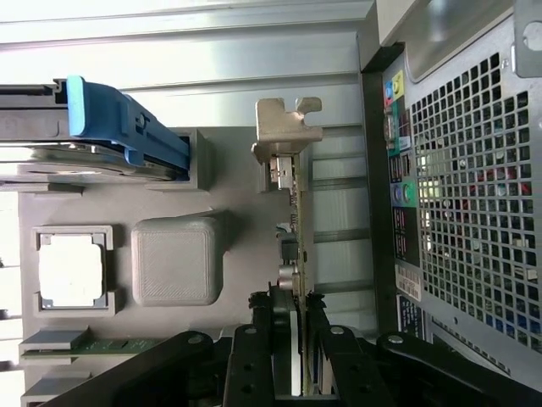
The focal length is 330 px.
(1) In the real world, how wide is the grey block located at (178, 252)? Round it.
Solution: 3cm
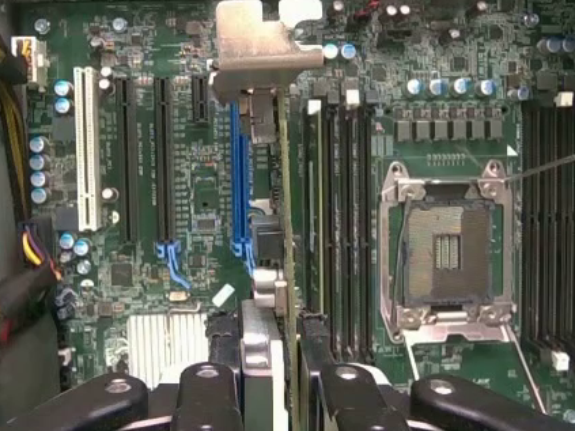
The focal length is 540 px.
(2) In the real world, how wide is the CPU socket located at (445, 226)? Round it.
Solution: 8cm
